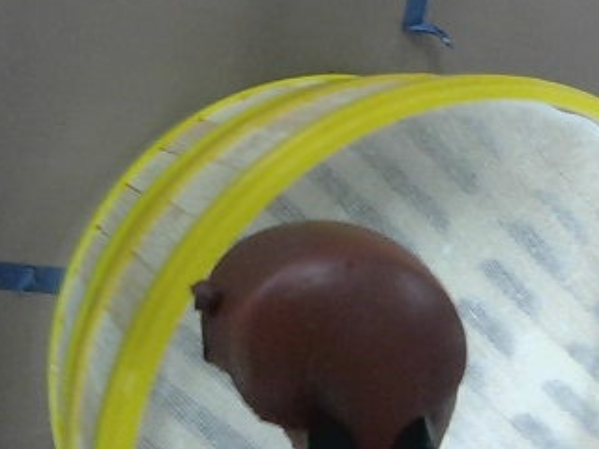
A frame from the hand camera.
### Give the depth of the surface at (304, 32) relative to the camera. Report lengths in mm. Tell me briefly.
In this image, the depth of the surface at (304, 32) is roughly 350 mm.

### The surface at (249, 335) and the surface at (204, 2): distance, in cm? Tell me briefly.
The distance of the surface at (249, 335) from the surface at (204, 2) is about 20 cm.

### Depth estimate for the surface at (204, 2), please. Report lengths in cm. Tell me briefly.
Relative to the camera, the surface at (204, 2) sits at a depth of 33 cm.

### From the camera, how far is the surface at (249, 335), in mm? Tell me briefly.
From where the picture was taken, the surface at (249, 335) is about 165 mm away.

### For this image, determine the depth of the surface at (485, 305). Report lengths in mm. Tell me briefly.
The z-distance from the camera to the surface at (485, 305) is 302 mm.

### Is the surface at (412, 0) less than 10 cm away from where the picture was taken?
no

